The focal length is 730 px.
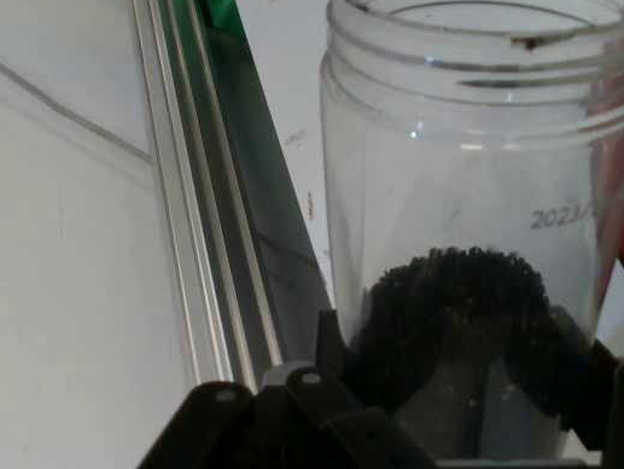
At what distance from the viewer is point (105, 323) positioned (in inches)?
22.87

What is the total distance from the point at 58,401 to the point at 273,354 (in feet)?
0.509

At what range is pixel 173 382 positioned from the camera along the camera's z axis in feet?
1.896

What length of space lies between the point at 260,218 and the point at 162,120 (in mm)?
137

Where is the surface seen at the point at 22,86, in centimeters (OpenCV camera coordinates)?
(-27.3, -14.0, 68.9)

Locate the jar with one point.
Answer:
[489, 207]

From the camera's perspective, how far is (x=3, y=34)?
0.715m

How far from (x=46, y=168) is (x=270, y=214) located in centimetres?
22.5

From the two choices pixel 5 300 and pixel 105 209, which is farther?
pixel 105 209

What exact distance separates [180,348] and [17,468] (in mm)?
154

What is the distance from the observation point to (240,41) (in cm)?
87.9

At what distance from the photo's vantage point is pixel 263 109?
0.875m

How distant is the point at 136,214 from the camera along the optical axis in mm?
669

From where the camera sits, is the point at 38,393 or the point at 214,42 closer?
the point at 38,393

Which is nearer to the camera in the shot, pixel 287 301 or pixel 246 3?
pixel 246 3

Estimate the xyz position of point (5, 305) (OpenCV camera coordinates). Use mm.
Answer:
(-226, 52, 544)

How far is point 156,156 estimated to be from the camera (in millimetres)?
696

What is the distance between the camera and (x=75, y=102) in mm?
715
